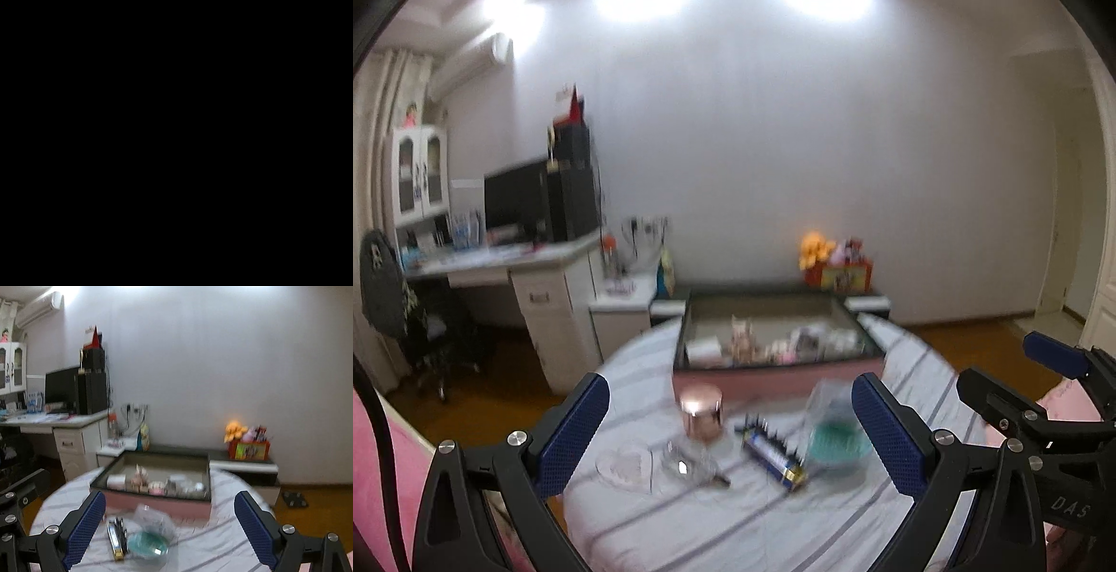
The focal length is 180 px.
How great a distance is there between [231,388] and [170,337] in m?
0.685

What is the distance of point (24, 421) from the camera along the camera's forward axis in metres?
1.274

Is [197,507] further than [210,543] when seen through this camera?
Yes

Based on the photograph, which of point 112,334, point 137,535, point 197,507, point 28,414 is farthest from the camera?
point 28,414

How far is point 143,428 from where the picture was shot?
4.951 feet

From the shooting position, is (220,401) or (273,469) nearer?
(273,469)

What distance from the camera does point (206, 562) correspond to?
9.19 inches

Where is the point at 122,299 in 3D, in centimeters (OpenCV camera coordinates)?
(-50.2, -129.3, 138.0)

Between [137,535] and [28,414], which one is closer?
[137,535]

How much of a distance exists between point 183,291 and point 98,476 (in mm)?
1668

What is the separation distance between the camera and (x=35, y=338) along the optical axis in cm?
159.6

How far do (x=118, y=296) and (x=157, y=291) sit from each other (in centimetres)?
39.9

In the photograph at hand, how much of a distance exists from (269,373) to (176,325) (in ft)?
2.947

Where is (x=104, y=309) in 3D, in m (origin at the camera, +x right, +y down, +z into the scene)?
(-0.705, -1.231, 1.424)

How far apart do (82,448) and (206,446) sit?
1.040 meters

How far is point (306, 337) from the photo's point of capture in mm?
1210

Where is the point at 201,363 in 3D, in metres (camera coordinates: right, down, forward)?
(0.208, -0.555, 1.443)

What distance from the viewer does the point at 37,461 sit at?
1.952 meters

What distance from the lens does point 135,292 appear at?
1.346 m

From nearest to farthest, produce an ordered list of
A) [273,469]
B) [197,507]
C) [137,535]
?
[137,535], [197,507], [273,469]

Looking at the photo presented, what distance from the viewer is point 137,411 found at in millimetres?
1607

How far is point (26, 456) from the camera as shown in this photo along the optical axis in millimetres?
1432

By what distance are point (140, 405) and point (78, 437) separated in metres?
0.643
